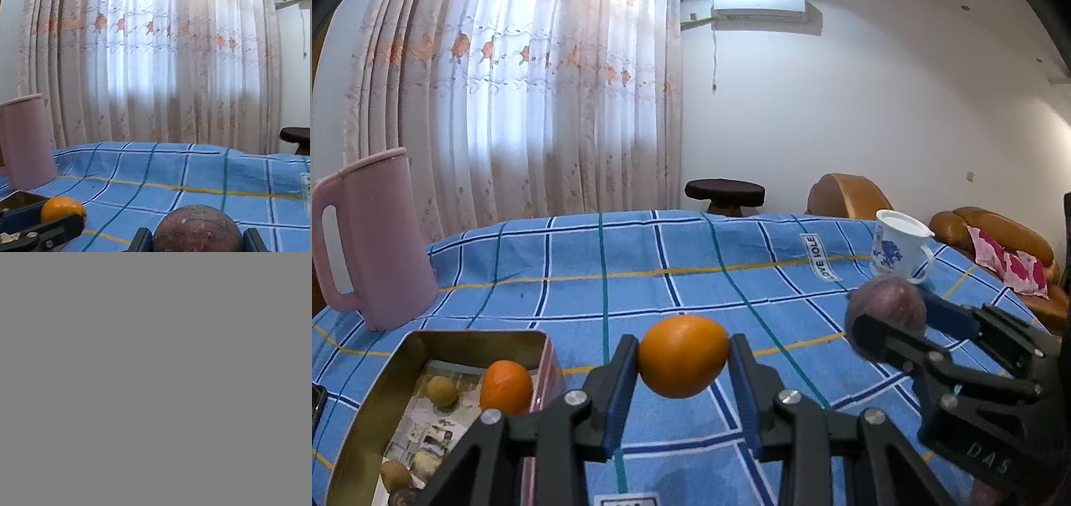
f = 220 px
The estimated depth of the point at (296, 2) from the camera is 6.3ft.
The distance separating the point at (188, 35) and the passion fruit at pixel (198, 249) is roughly 5.1ft.
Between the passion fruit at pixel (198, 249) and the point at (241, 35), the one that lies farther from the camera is the point at (241, 35).
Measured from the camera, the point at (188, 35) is 4.8ft away.
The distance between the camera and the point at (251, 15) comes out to 6.0ft.
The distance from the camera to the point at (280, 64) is 7.0ft.
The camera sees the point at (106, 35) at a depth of 3.8ft.
